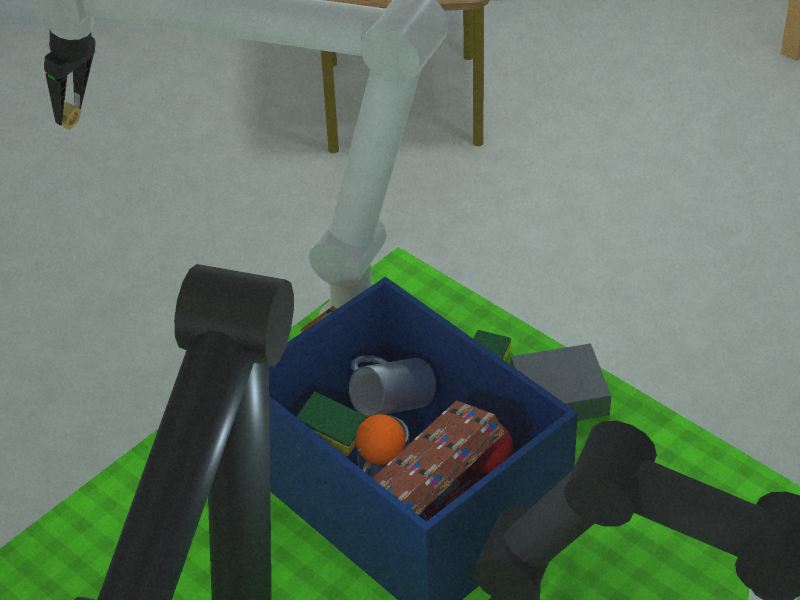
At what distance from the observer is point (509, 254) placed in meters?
4.176

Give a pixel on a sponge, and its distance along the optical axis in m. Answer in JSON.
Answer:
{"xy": [332, 422], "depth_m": 2.523}

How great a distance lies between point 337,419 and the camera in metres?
2.528

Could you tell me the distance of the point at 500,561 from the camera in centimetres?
222.5

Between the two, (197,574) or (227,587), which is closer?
(227,587)

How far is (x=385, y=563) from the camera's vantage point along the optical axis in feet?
8.002

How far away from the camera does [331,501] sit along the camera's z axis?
2470 millimetres

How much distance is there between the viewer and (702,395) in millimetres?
3823

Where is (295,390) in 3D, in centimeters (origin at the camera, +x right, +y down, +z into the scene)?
(-15.9, 13.8, 260.6)

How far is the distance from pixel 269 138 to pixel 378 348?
6.273 feet

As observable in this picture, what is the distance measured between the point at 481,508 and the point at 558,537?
21.8 centimetres

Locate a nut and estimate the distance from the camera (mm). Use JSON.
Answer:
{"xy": [70, 116], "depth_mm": 2806}

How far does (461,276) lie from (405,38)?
1.830 meters

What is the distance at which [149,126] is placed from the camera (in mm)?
4582

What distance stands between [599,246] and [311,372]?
1710 millimetres

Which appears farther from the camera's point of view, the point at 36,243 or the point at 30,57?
the point at 30,57

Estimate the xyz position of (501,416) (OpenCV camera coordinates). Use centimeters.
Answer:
(15.3, 17.5, 257.3)

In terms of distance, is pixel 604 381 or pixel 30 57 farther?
pixel 30 57

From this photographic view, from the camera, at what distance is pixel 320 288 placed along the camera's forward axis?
4110mm
